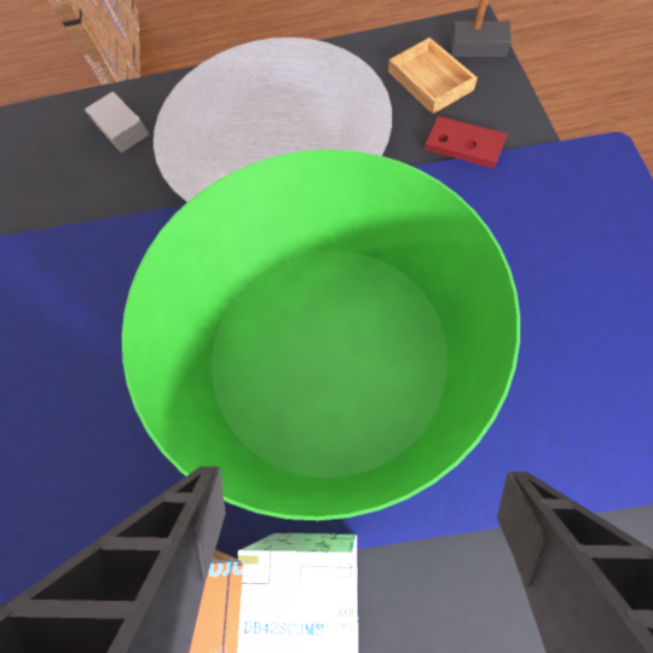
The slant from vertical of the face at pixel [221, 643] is 56°.
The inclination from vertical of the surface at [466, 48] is 0°.
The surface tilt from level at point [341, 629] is 0°.
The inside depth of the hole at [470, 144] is 0.003 m.
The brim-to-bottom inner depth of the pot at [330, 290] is 0.102 m.
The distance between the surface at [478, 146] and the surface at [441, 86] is 0.099 m.
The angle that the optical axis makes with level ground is 68°.
